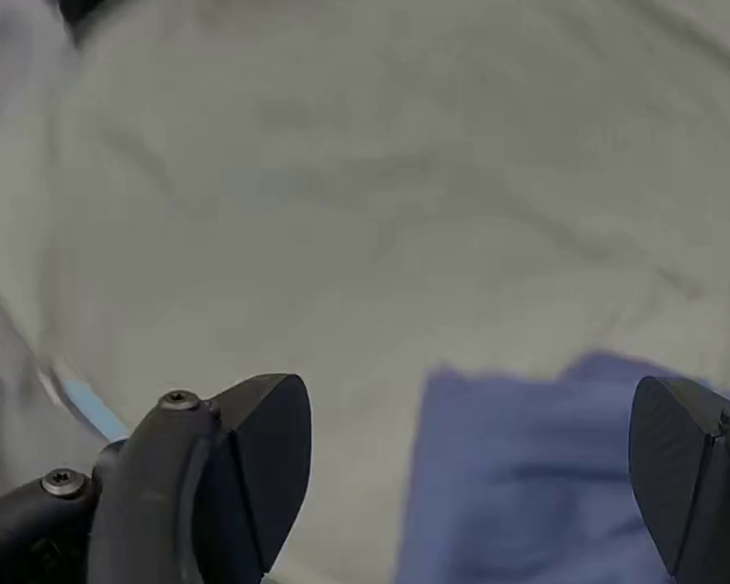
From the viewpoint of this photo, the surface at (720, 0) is 0.328 m away.
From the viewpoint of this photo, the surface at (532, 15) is 0.367 m away.
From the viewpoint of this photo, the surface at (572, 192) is 0.302 m away.
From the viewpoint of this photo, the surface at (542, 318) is 0.282 m away.
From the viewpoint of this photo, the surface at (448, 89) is 0.357 m away.
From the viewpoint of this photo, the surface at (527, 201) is 0.309 m away.
